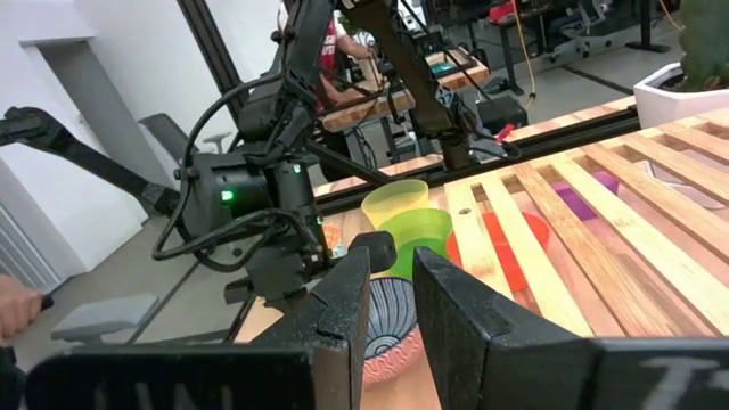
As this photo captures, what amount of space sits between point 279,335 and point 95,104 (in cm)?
524.9

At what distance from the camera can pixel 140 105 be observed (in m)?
4.37

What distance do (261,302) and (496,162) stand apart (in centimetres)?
48.1

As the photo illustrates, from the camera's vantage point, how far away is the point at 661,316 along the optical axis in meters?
0.15

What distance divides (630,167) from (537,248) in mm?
106

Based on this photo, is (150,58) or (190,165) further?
(150,58)

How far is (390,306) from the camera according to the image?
43.1 centimetres

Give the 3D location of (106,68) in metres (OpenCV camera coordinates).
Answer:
(-2.960, -1.556, 4.261)

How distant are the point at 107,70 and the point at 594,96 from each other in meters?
5.12

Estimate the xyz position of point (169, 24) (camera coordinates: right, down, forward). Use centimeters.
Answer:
(-208.5, -193.0, 397.9)

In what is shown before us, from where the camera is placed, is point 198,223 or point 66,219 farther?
point 66,219

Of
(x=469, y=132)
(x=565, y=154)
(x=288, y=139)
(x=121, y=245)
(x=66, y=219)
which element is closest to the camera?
(x=565, y=154)

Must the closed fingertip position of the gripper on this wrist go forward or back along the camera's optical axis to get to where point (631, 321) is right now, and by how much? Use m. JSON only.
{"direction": "forward", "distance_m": 0.039}

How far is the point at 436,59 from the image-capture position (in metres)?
2.09

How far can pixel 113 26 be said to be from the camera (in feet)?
13.33

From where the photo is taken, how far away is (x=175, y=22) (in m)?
3.96

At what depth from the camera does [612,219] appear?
20.7cm

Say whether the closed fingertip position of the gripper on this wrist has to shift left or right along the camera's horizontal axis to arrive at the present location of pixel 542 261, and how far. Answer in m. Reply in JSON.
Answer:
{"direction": "right", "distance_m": 0.084}

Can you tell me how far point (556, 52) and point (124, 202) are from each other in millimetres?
5388

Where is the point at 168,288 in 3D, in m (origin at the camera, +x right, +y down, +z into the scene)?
(-1.456, 0.636, 2.771)

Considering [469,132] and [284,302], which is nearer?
[284,302]

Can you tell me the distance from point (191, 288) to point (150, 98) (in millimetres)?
2799

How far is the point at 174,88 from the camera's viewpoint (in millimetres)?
4245

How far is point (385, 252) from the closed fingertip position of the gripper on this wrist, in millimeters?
259

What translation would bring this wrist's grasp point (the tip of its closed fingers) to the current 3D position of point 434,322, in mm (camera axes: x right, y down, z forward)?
(6, 9, -23)

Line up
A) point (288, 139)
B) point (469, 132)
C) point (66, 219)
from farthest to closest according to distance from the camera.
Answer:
point (66, 219), point (469, 132), point (288, 139)

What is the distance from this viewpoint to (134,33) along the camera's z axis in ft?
13.33
